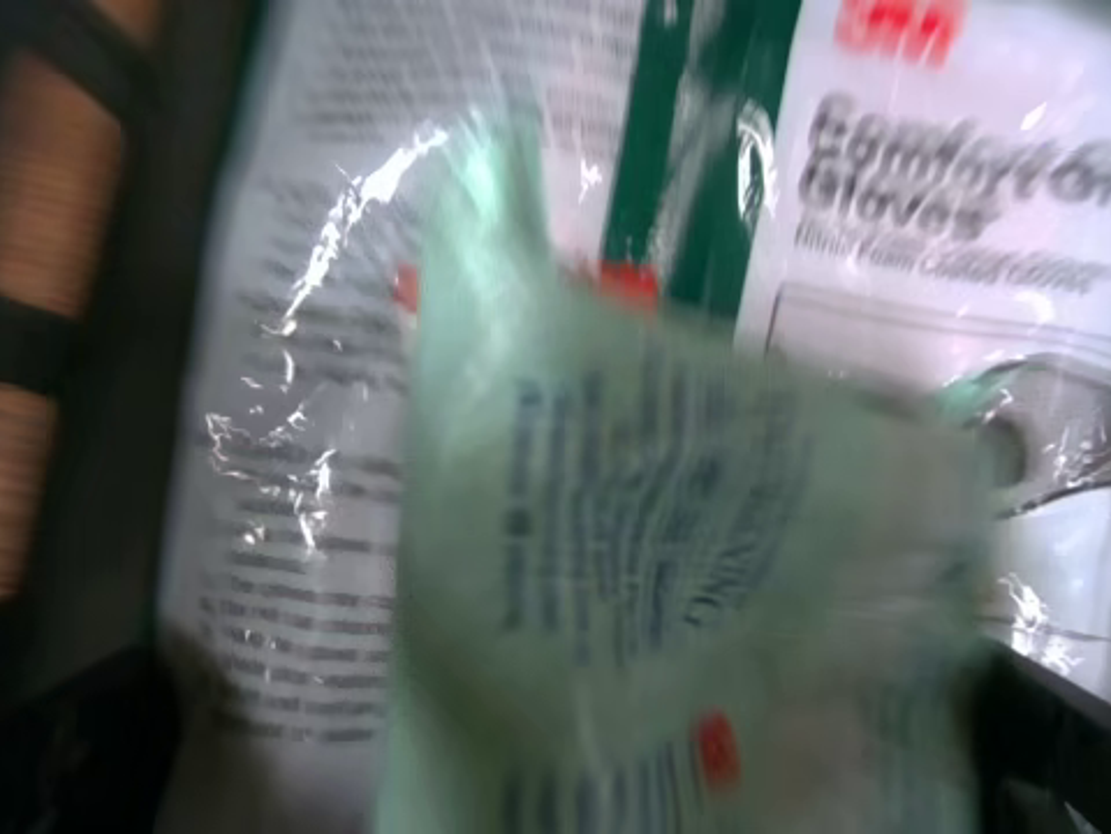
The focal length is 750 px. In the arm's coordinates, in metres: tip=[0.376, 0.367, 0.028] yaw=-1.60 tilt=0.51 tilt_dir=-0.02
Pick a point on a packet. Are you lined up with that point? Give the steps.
Packet: pixel (695, 529)
Going straight down, the gripper lands at: (559, 684)
Offset right in the picture ~ 0.015 m
Offset up in the picture ~ 0.020 m
Picture right, in the arm's axes = (cos(yaw), sin(yaw)) = (cos(-1.60), sin(-1.60)) = (-0.029, -1.000)
Picture up, in the arm's axes = (-sin(yaw), cos(yaw)) = (1.000, -0.029)
Move = offset right * picture right + offset up * picture up = 0.015 * (-0.029, -1.000) + 0.020 * (1.000, -0.029) = (0.020, -0.016) m
New position = tip + move = (0.376, 0.367) + (0.020, -0.016) = (0.396, 0.351) m
Distance to move = sqrt(0.020**2 + (-0.016)**2) = 0.026 m
Lined up (within 0.02 m)? 0.026 >= 0.02, so no
